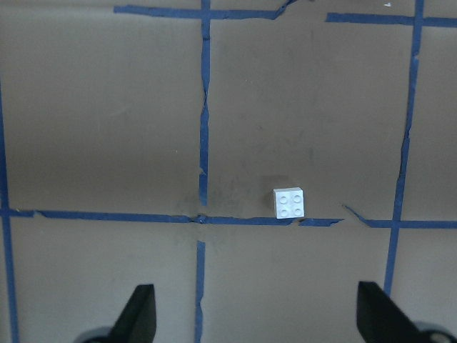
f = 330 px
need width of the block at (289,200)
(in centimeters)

3.4

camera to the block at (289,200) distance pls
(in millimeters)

383

